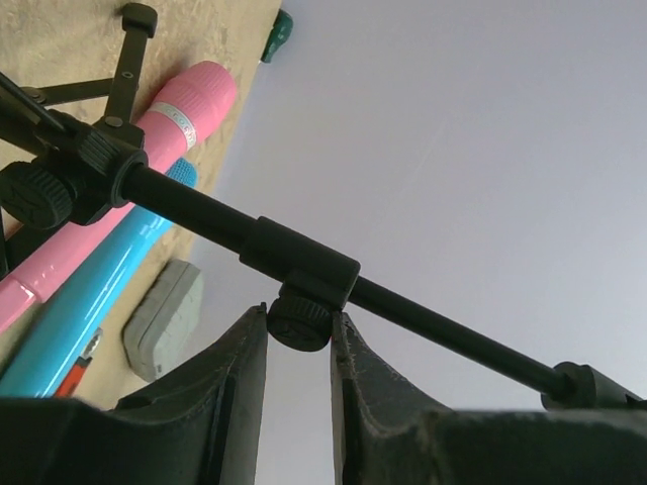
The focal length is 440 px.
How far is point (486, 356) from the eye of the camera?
0.156 metres

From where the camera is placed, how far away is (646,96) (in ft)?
1.655

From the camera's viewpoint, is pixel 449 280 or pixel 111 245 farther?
pixel 449 280

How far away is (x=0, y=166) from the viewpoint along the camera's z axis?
19.0 cm

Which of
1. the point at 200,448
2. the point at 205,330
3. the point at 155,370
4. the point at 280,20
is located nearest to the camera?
the point at 200,448

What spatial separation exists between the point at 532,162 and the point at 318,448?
615 mm

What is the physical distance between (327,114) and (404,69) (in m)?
0.110

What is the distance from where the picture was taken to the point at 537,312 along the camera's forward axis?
635 mm

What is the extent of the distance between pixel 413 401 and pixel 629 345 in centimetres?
72.6

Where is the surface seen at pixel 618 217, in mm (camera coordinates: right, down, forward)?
(386, -32, 565)

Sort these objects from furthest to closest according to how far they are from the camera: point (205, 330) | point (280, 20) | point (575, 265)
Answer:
point (205, 330) > point (575, 265) > point (280, 20)

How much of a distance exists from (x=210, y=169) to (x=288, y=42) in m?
0.183

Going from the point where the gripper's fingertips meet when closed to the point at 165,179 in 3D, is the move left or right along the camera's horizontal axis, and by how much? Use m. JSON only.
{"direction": "left", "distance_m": 0.047}

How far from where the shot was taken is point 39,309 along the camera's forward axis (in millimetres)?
283

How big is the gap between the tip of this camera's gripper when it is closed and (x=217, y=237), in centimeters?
3.9

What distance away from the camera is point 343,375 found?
0.289 feet

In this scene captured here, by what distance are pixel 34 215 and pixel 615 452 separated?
6.06 inches

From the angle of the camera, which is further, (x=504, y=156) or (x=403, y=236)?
(x=403, y=236)

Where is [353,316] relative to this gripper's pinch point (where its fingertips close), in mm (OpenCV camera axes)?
(55, 90, 530)

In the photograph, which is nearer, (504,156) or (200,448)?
(200,448)

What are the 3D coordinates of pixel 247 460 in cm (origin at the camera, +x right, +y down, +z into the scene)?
(-1.8, 5.2, 10.3)

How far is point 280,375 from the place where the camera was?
2.449 feet

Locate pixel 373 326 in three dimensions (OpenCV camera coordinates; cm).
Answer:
(7.8, 13.3, 68.2)

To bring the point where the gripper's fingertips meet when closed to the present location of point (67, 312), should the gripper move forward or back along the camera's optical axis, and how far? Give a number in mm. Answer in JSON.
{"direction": "forward", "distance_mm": 133}

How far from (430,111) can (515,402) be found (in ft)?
1.612

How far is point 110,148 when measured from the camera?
142mm

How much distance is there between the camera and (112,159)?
0.469 ft
